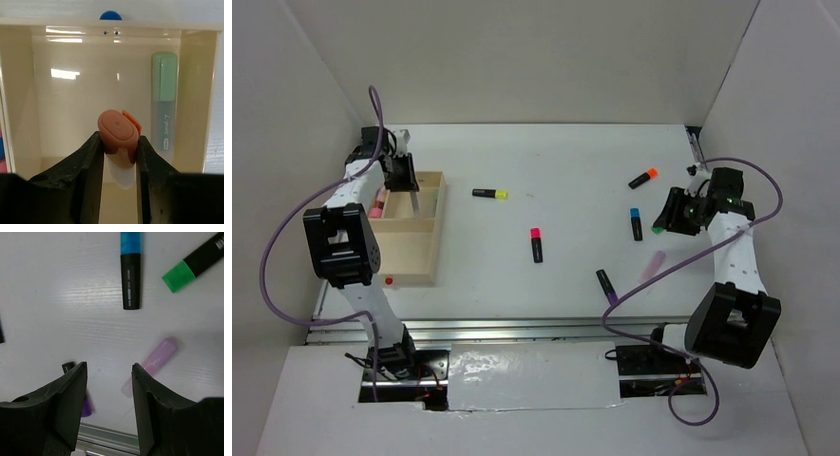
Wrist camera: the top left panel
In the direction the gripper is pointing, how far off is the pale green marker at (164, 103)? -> 67 millimetres in the pointing direction.
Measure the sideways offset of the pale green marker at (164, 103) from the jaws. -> Maybe 40 millimetres to the right.
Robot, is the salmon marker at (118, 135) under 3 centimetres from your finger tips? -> Yes
